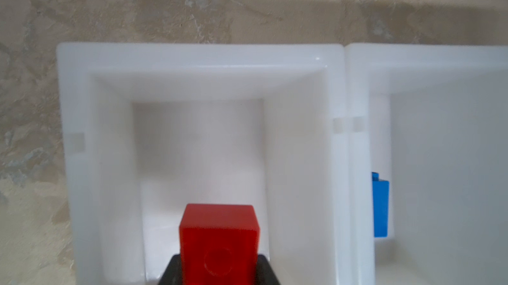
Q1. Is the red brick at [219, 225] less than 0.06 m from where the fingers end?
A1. yes

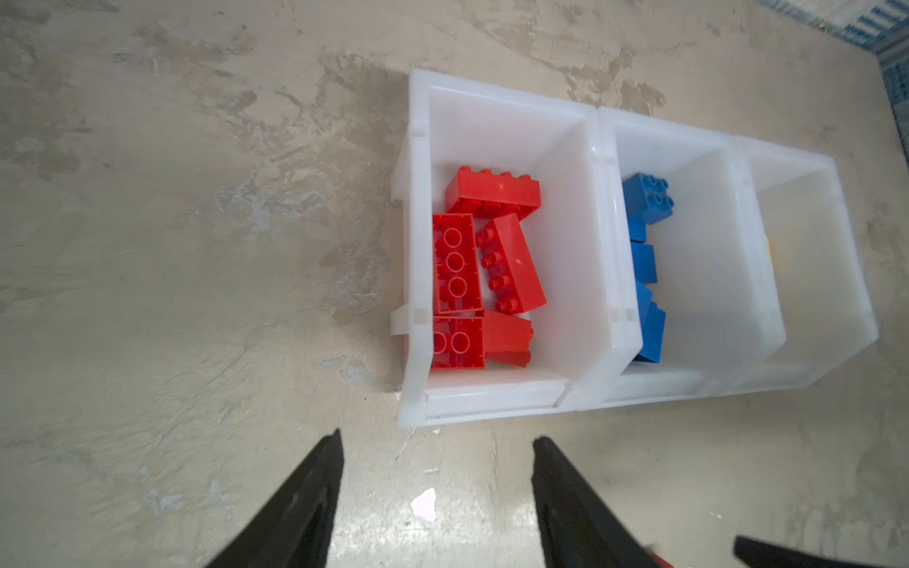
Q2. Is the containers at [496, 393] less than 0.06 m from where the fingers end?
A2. no

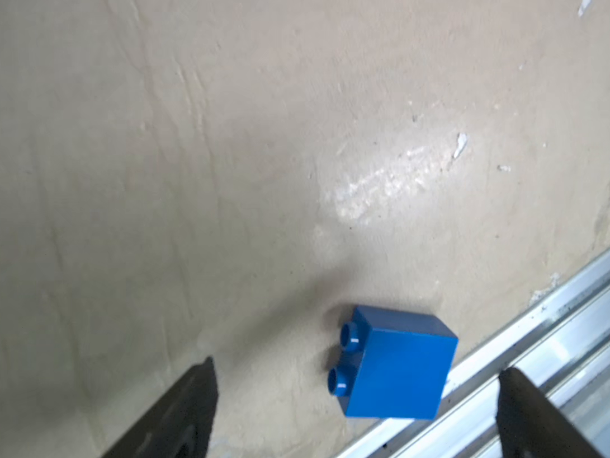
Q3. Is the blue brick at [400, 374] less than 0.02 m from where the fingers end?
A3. no

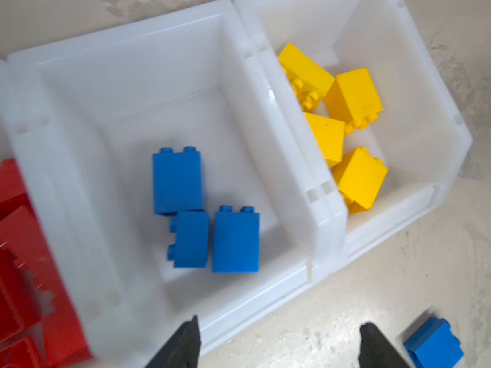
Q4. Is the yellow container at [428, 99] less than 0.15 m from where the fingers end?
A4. no

